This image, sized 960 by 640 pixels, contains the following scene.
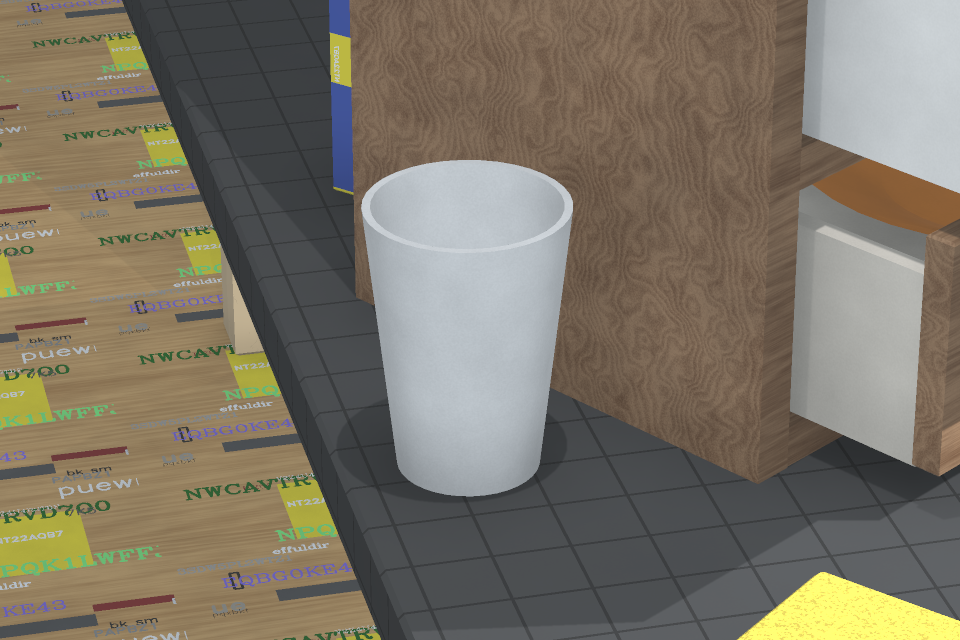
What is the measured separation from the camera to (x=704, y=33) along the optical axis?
1.197m

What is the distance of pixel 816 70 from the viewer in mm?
1202

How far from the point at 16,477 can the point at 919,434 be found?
1.769 metres

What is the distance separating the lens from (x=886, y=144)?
3.905 feet

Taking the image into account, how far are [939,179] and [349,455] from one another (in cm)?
24.2

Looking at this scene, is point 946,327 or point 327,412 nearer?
point 946,327

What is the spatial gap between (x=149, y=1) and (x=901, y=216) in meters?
0.434

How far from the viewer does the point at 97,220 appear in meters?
3.330

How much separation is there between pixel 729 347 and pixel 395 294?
0.122 metres

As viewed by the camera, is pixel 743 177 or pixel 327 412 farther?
pixel 327 412

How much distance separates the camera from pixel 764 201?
3.948 feet

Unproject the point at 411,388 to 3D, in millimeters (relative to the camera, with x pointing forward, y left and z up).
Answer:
(1230, 24, -24)

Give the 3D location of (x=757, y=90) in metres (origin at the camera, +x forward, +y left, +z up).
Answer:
(1.188, -0.094, 0.077)

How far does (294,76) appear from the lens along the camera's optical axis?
157.1cm

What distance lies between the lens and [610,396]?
1.295 meters

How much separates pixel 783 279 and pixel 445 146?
0.157 m

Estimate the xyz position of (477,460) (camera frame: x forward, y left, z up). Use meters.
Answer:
(1.239, 0.001, -0.049)

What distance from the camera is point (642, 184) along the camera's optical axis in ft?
4.081

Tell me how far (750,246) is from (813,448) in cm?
9.6

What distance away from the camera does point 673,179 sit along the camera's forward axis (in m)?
1.232
